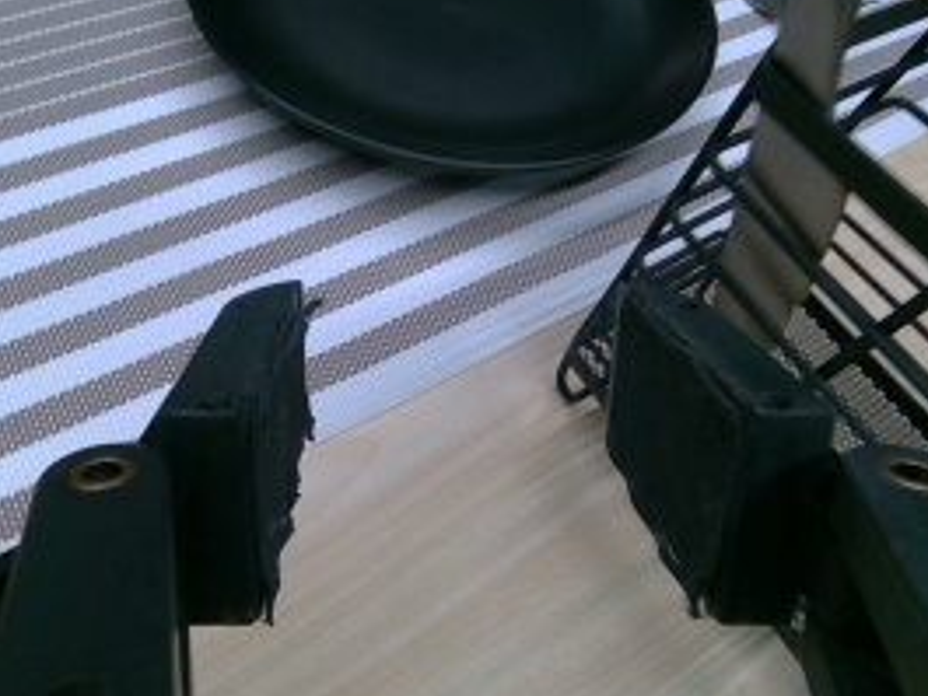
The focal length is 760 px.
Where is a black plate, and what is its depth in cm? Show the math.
Pixel: (474, 26)
Edges: (201, 29), (716, 29)
Size in the image = 716 - 201 = 515 px
Real size ≈ 19.9 cm
Distance from the camera = focal length × real size / size in the image = 760 × 19.9 / 515 = 29.4 cm
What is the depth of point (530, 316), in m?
0.250
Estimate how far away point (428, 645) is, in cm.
19.4
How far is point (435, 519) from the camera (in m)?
0.211
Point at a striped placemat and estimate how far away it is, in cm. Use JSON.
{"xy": [103, 190], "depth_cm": 25.7}
